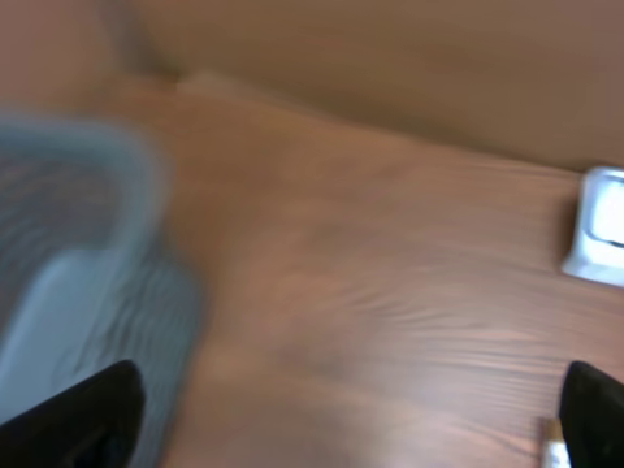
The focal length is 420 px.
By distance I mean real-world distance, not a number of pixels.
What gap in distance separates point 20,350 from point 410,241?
506 mm

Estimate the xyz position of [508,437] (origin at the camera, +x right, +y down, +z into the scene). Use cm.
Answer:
(22.7, 23.5, 46.6)

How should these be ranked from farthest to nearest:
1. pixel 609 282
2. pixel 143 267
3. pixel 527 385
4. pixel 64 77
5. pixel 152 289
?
pixel 64 77 > pixel 609 282 > pixel 527 385 > pixel 152 289 > pixel 143 267

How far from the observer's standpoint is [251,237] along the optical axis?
600 mm

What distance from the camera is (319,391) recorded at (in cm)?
50.9

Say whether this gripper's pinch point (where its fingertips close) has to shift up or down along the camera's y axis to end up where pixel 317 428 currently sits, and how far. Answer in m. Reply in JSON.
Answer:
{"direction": "down", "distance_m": 0.193}

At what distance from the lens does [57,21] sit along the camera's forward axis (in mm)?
664

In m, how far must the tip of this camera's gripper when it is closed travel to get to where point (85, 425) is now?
0.05

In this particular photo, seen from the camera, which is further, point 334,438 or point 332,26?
point 332,26

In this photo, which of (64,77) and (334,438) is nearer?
(334,438)

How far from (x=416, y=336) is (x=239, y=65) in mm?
499

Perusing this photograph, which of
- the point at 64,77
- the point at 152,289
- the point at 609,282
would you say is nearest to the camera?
the point at 152,289

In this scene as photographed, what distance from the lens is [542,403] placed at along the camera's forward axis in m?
0.47

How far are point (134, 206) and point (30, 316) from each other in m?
0.35

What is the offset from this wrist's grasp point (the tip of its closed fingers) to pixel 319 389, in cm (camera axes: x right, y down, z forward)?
(0.3, 15.4, 41.6)

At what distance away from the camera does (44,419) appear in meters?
0.07

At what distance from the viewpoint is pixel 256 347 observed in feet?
1.76

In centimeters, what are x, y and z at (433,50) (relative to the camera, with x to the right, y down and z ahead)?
(15.2, -23.0, 51.7)

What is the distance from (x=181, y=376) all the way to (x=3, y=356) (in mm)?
220

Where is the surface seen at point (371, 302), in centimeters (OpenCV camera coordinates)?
(7.8, 8.9, 54.6)

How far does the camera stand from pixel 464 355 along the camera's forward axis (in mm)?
506

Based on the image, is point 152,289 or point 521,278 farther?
point 521,278

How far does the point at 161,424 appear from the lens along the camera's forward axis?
462 millimetres

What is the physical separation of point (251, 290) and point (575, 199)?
472mm

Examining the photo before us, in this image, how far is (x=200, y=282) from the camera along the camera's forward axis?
1.903 ft

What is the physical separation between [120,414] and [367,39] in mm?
550

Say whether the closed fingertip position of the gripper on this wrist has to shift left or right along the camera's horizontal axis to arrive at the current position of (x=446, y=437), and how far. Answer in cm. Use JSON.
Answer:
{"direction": "right", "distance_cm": 14.9}
